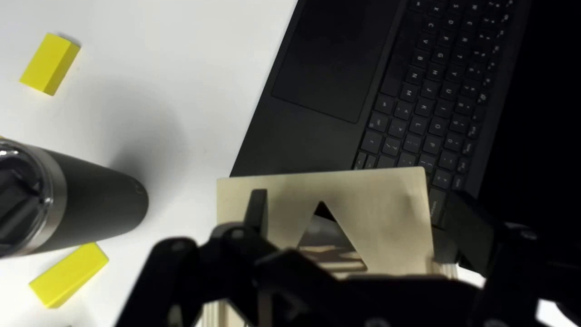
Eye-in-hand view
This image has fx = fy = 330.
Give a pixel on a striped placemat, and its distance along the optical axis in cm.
striped placemat not visible
Would you say the point at (408, 96) or the black tumbler is farther from the camera?
point at (408, 96)
